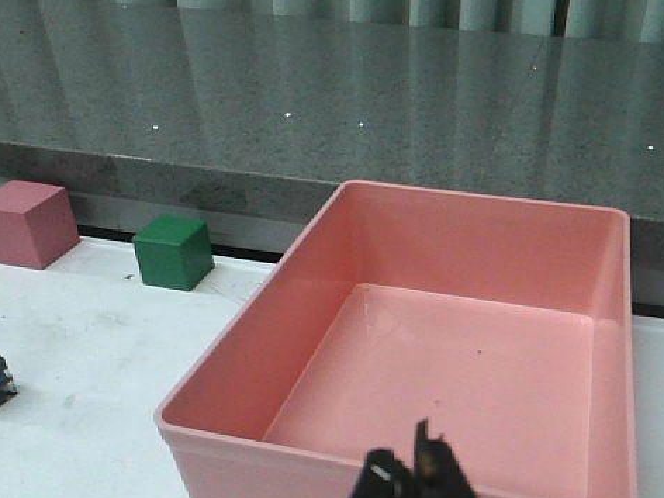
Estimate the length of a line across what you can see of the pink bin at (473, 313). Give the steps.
Physical size ≈ 23.6 cm
Edges: (209, 347), (632, 414)
Size in the image = sqrt((632 - 209)^2 + (414 - 347)^2) = 428 px
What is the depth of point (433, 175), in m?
0.632
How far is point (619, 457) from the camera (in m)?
0.355
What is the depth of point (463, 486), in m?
0.097
